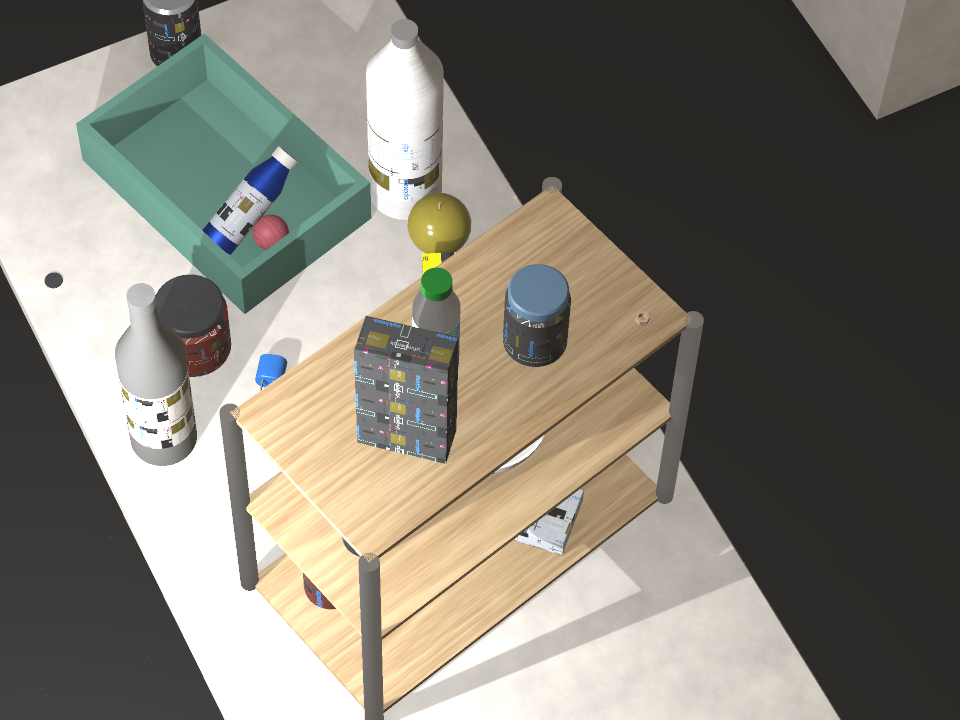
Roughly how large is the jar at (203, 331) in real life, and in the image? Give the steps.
Real size ≈ 11.7 cm
Edges: (176, 277), (221, 365)
Apparent size = √((221 − 176)² + (365 − 277)²) = 99 px
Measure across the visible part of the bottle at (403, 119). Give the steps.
Real size ≈ 8.6 cm
Edges: (367, 119), (442, 119)
Apparent size = 442 − 367 = 75 px
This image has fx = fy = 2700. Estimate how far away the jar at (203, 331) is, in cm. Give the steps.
Distance = focal length × real size / apparent size = 2700 × 11.7 / 99 = 319.1 cm
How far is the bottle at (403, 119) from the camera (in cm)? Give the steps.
Distance = focal length × real size / apparent size = 2700 × 8.6 / 75 = 309.6 cm
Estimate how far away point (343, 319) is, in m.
3.16
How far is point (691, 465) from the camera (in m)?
3.77
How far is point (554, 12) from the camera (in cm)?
417.4
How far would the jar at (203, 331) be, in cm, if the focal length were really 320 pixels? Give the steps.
Distance = focal length × real size / apparent size = 320 × 11.7 / 99 = 37.8 cm
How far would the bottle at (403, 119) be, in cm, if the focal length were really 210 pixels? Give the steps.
Distance = focal length × real size / apparent size = 210 × 8.6 / 75 = 24.1 cm
